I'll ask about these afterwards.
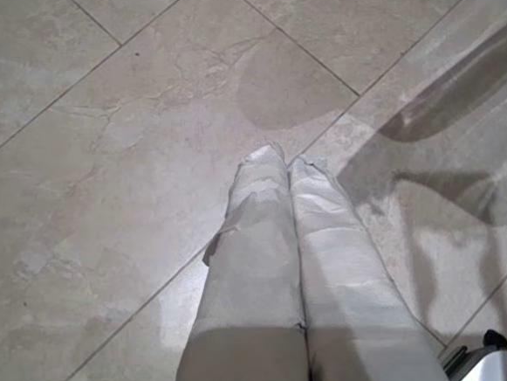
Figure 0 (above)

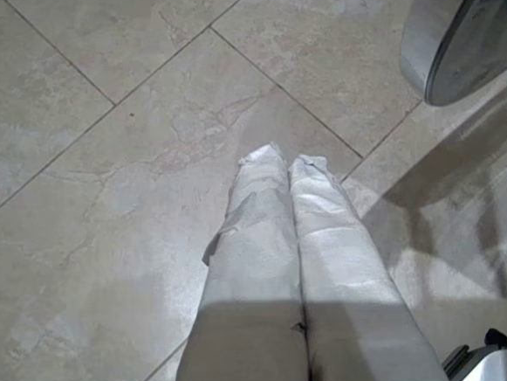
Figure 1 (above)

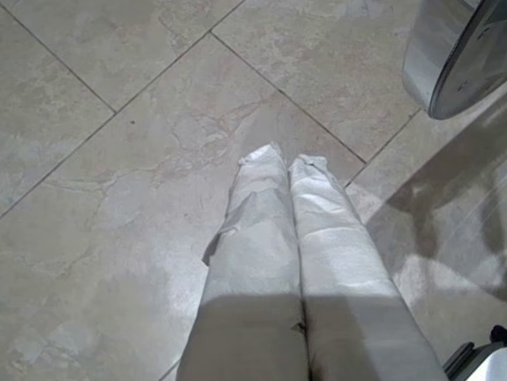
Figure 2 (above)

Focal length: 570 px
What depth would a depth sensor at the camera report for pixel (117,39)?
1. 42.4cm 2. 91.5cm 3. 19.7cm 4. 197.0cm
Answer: 2
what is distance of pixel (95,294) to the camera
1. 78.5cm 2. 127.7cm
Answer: 1
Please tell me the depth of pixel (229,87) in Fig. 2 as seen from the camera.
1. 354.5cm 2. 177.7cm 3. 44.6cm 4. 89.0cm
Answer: 4
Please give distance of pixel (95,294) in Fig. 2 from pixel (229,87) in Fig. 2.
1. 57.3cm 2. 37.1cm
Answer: 2
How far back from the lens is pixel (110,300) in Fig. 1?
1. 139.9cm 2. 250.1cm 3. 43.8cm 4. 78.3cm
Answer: 4
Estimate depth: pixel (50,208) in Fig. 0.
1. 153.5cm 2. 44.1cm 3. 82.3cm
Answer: 3
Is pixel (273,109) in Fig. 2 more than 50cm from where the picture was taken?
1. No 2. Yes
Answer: 2
